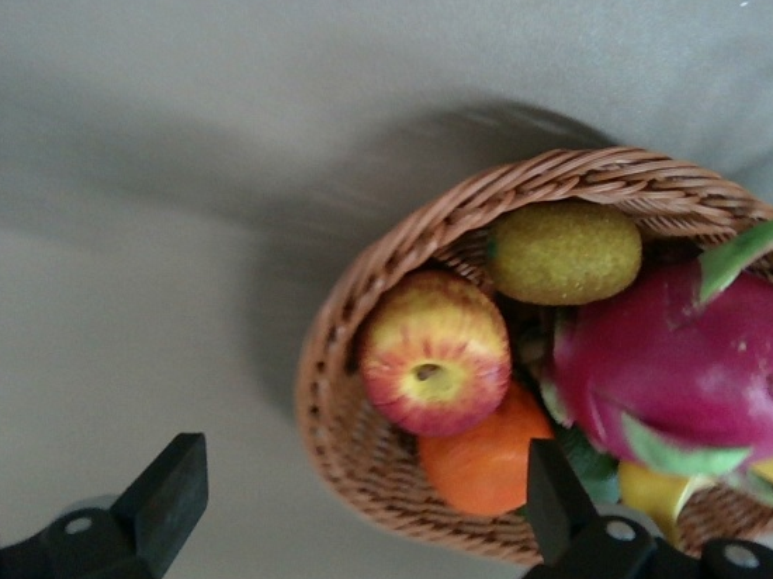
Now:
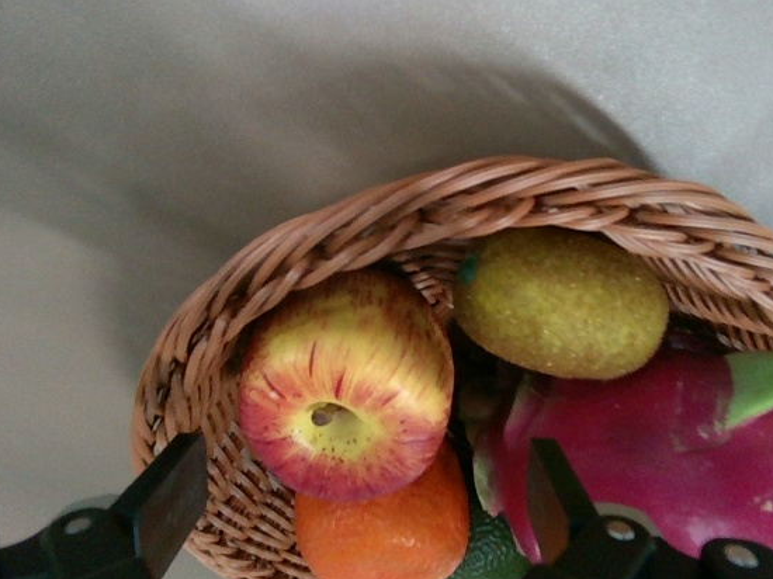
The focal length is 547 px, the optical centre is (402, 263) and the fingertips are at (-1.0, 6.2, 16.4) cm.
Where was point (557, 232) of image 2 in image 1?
[541, 205]
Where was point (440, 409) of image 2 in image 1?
[501, 347]
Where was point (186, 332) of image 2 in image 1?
[321, 341]
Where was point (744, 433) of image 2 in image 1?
[715, 303]
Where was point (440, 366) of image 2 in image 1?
[492, 319]
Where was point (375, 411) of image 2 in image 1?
[456, 359]
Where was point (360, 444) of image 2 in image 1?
[453, 387]
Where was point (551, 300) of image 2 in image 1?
[549, 250]
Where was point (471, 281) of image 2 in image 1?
[495, 256]
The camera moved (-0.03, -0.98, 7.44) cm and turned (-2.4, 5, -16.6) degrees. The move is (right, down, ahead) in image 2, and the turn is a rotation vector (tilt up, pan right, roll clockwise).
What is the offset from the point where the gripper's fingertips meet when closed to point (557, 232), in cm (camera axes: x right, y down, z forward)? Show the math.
Same point in image 1: (541, 205)
Lens distortion: small
Corrected for the turn = (541, 205) rotated by (2.4, -5, 16.6) degrees = (506, 218)
Parallax in x = 506 - 557 = -51 px
Pixels from centre = 506 - 402 = 104 px
Depth = (focal length · move right - pixels from centre · move ahead) / parallax = (547 · (-0.03) - 104 · 7.44) / (-51) = (-16.41 - 773.76) / (-51) = -790.17 / (-51) = 15.5 cm
Right of the camera = (x - centre x) · depth / focal length = (557 - 402) · 15.5 / 547 = 4.4 cm
Down from the camera = (y - centre y) · depth / focal length = (232 - 263) · 15.5 / 547 = -0.9 cm
Offset = (right, down, depth) - fingertips = (4.4, -0.9, 15.5) - (-1.0, 6.2, 16.4) = (5.4, -7.1, -0.9) cm
Between the fingers? no
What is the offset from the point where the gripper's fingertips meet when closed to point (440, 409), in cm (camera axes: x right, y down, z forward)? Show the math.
Same point in image 1: (501, 347)
Lens distortion: small
Corrected for the turn = (501, 347) rotated by (2.4, -5, 16.6) degrees = (428, 341)
Parallax in y = 341 - 409 = -68 px
Pixels from centre = 341 - 263 = 78 px
Depth = (focal length · move down - pixels from centre · move ahead) / parallax = (547 · (-0.98) - 78 · 7.44) / (-68) = (-536.06 - 580.32) / (-68) = -1116.38 / (-68) = 16.4 cm
Right of the camera = (x - centre x) · depth / focal length = (440 - 402) · 16.4 / 547 = 1.1 cm
Down from the camera = (y - centre y) · depth / focal length = (409 - 263) · 16.4 / 547 = 4.4 cm
Offset = (right, down, depth) - fingertips = (1.1, 4.4, 16.4) - (-1.0, 6.2, 16.4) = (2.1, -1.8, 0.0) cm
Between the fingers? maybe
